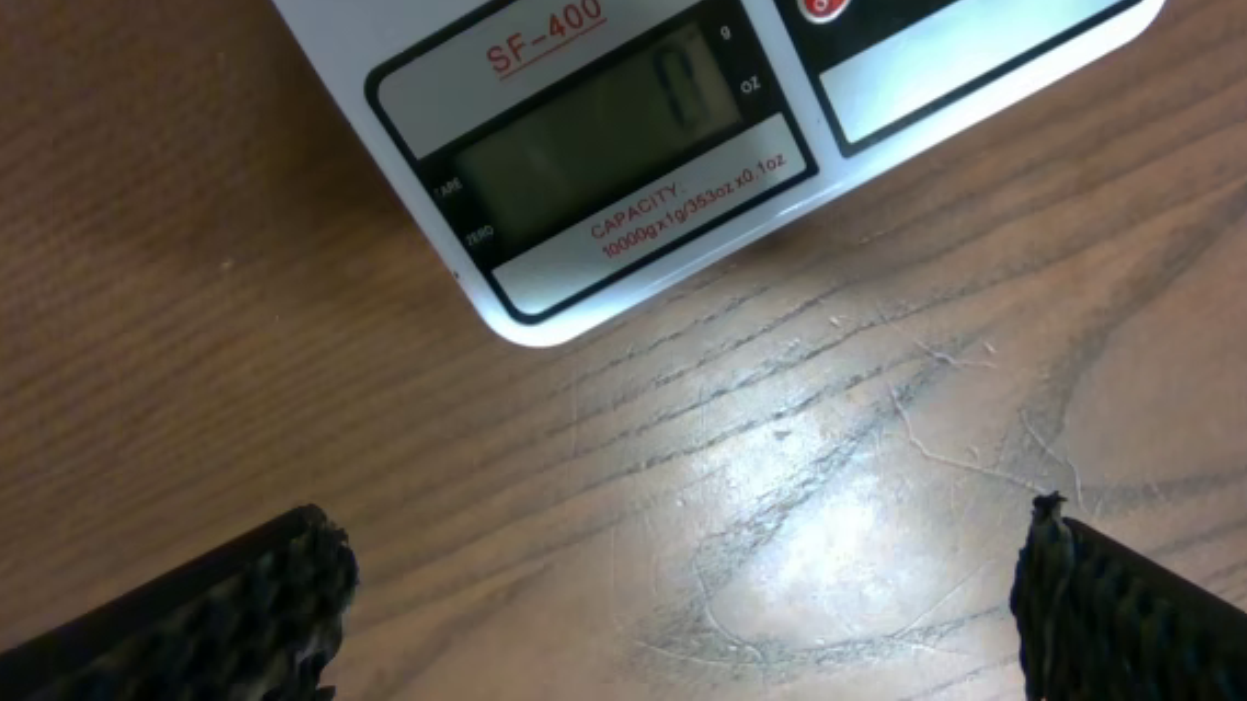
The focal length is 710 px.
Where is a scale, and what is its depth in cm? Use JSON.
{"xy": [623, 79], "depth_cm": 13.2}
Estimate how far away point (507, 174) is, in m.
0.14
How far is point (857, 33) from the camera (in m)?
0.13
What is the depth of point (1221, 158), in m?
0.16
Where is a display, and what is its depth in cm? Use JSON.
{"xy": [568, 156], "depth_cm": 13.6}
